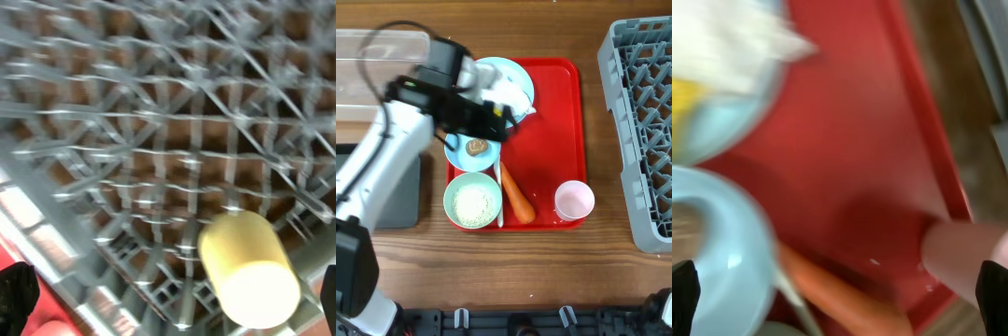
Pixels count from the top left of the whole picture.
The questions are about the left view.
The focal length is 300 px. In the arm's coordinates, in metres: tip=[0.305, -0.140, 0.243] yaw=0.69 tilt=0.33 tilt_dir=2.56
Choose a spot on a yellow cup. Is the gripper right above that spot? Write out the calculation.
Yellow cup: at (248, 271)
Where the gripper would land: (199, 175)
Gap right in the picture ~ 0.041 m
Gap up in the picture ~ -0.056 m
Picture right, in the arm's axes = (cos(yaw), sin(yaw)) = (cos(0.69), sin(0.69)) = (0.771, 0.637)
Picture up, in the arm's axes = (-sin(yaw), cos(yaw)) = (-0.637, 0.771)
Move = gap right * picture right + gap up * picture up = 0.041 * (0.771, 0.637) + (-0.056) * (-0.637, 0.771) = (0.067, -0.017) m
New position = tip + move = (0.305, -0.140) + (0.067, -0.017) = (0.372, -0.157) m
Distance to move = sqrt(0.067**2 + (-0.017)**2) = 0.069 m
Lined up (within 0.02 m)? 0.069 >= 0.02, so no
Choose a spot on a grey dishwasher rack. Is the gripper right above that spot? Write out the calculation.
Grey dishwasher rack: at (160, 140)
Where the gripper would land: (199, 175)
Gap right in the picture ~ -0.043 m
Gap up in the picture ~ 0.038 m
Picture right, in the arm's axes = (cos(yaw), sin(yaw)) = (cos(0.69), sin(0.69)) = (0.771, 0.637)
Picture up, in the arm's axes = (-sin(yaw), cos(yaw)) = (-0.637, 0.771)
Move = gap right * picture right + gap up * picture up = -0.043 * (0.771, 0.637) + 0.038 * (-0.637, 0.771) = (-0.057, 0.002) m
New position = tip + move = (0.305, -0.140) + (-0.057, 0.002) = (0.248, -0.138) m
Distance to move = sqrt((-0.057)**2 + 0.002**2) = 0.057 m
Lined up (within 0.02 m)? 0.057 >= 0.02, so no
